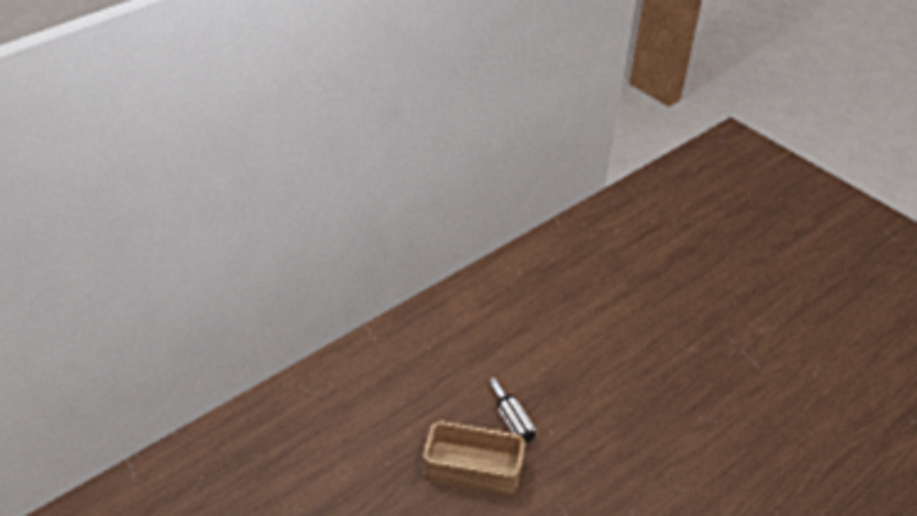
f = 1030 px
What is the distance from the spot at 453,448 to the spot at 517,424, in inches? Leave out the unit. 3
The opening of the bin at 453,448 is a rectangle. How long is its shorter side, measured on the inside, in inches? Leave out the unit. 2
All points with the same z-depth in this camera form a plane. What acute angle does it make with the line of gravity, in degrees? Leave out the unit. 42
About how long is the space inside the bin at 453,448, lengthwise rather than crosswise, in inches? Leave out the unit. 4
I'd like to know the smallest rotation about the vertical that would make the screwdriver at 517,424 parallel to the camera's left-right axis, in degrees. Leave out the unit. 66
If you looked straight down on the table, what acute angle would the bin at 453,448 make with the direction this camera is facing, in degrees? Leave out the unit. 80
